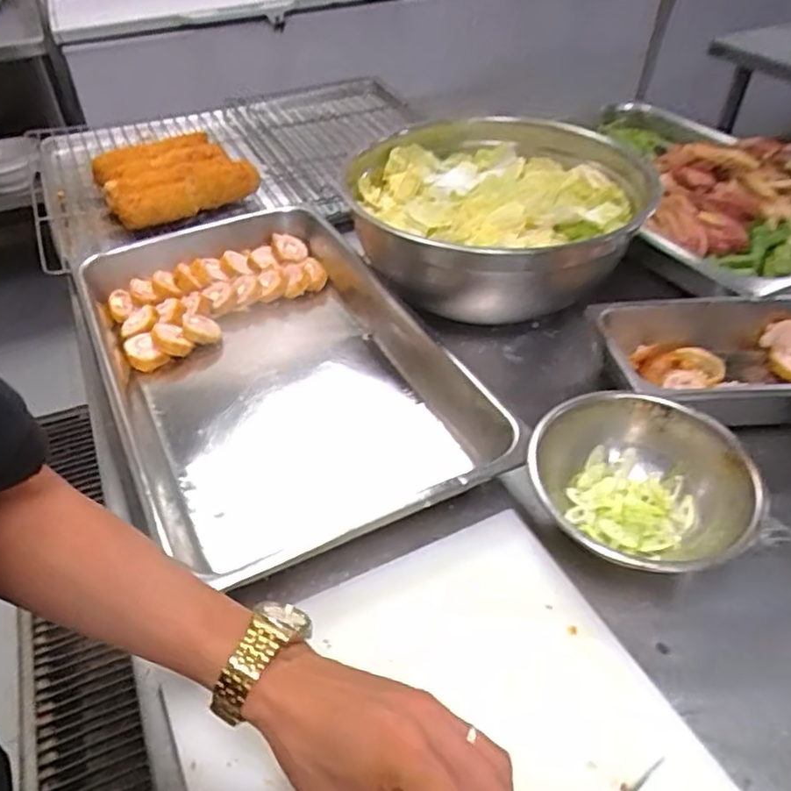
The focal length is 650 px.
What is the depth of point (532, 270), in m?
0.73
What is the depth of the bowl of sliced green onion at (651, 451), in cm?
53.4
